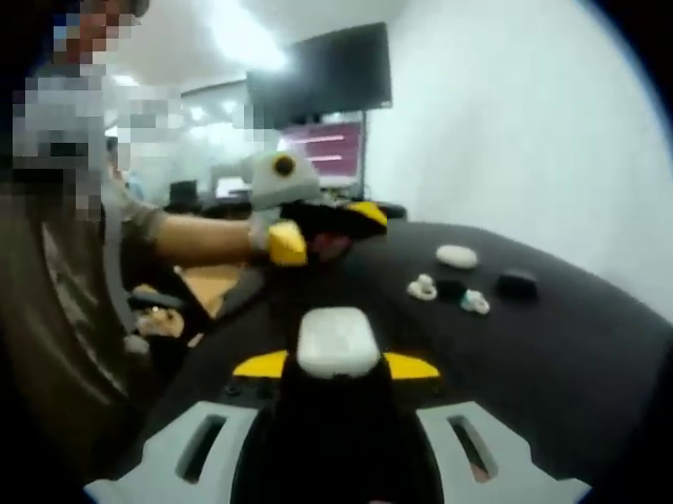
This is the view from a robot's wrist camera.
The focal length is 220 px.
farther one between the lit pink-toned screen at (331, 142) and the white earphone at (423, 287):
the lit pink-toned screen
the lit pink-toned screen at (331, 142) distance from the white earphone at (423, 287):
68.5 cm
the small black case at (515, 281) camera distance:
19.7 cm
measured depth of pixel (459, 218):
83.3 cm
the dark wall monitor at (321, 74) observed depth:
59.7 cm
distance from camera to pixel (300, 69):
62.2 cm
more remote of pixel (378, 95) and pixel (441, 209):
pixel (441, 209)
